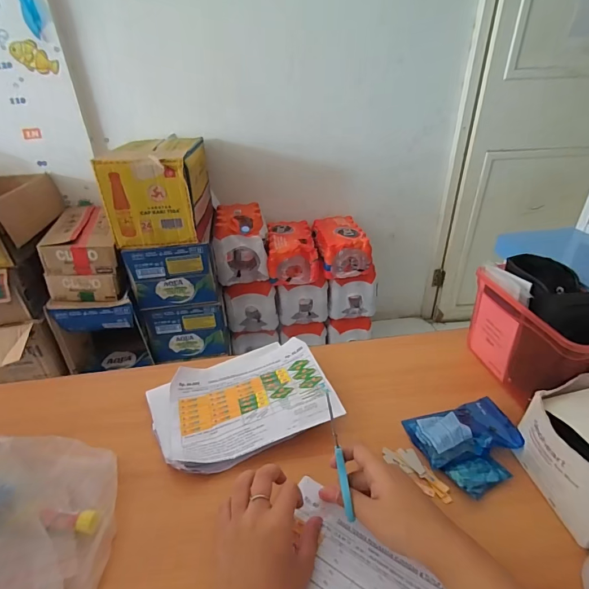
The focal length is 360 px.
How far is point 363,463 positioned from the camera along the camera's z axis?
14.25 inches

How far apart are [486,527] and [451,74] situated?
1.623 meters

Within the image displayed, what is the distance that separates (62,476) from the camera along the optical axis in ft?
1.261

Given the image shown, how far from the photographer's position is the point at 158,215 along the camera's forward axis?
1.106m

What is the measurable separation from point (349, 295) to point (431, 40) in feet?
3.492

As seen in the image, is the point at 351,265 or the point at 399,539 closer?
the point at 399,539

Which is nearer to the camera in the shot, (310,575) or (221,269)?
(310,575)

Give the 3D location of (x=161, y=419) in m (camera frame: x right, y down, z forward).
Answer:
(-0.178, 0.166, 0.479)

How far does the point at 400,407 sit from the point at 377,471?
0.165 m

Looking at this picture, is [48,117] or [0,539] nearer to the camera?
[0,539]

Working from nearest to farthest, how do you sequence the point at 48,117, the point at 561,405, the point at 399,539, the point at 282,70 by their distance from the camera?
the point at 399,539, the point at 561,405, the point at 48,117, the point at 282,70

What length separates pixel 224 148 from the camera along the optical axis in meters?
1.566

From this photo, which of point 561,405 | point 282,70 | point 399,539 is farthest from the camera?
point 282,70

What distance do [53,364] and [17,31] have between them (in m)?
1.094

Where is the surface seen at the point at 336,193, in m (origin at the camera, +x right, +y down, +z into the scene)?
(0.200, -0.480, 1.711)

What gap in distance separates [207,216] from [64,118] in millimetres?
596

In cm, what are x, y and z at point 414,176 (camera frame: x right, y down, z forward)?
(53.9, -52.9, 160.9)

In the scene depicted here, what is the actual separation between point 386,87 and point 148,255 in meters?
1.209

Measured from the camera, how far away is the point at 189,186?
3.496 feet

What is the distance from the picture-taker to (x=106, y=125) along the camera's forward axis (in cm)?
132.5

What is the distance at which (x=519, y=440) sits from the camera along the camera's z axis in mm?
409

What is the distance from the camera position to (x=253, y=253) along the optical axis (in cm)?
131.1

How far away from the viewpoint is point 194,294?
1.231m
